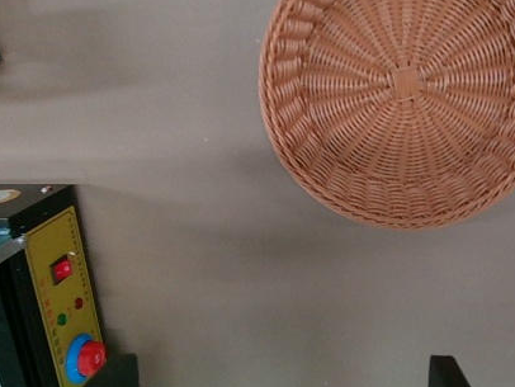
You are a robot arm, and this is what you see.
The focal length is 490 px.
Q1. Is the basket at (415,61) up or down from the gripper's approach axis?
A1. up

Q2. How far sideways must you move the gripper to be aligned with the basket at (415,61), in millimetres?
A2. 107 right

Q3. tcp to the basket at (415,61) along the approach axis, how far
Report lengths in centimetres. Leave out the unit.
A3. 36.5

